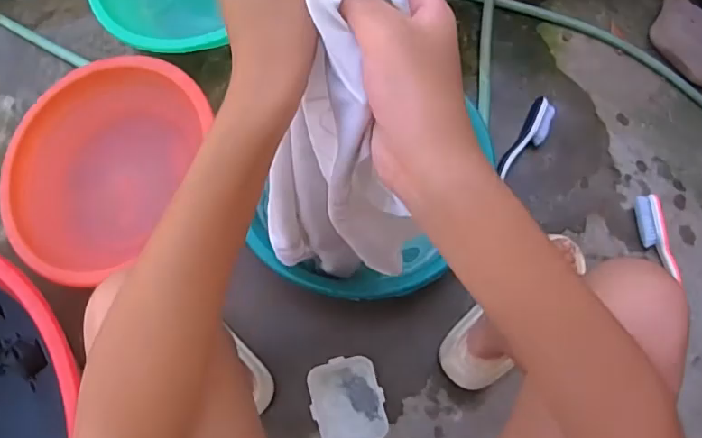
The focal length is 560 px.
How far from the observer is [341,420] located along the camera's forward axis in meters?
0.74

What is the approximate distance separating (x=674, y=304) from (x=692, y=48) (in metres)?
0.81

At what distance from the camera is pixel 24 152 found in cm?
75.5

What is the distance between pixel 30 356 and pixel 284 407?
36.4 centimetres

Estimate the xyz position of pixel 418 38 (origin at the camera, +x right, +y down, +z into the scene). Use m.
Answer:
(0.030, -0.078, 0.231)

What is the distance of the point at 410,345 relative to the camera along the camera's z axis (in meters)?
0.76

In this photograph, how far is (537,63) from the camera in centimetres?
93.5

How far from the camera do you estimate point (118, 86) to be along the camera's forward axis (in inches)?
30.22

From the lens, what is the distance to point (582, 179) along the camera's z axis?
862mm

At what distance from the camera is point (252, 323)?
0.78 m

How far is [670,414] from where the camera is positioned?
253mm

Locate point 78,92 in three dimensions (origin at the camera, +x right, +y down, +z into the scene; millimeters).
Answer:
(-414, -202, 769)

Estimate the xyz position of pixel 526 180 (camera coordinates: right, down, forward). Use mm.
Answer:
(283, -65, 866)

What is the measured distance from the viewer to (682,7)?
912 millimetres
